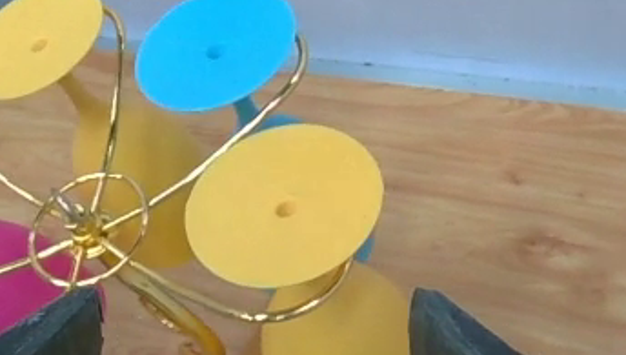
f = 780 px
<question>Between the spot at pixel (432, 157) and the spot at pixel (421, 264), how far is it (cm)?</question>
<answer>Around 10.9cm.</answer>
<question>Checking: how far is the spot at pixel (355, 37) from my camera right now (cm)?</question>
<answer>79.0cm from the camera.</answer>
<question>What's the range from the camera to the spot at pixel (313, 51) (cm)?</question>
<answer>Looks like 82.8cm.</answer>
